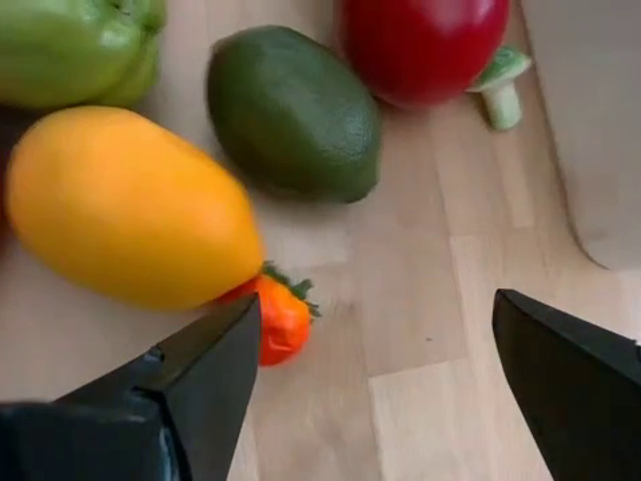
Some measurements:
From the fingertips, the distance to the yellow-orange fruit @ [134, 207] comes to seven centimetres.
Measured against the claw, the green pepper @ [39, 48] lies left.
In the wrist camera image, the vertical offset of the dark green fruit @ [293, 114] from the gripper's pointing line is four centimetres up.
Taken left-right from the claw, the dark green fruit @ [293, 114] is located two centimetres left.
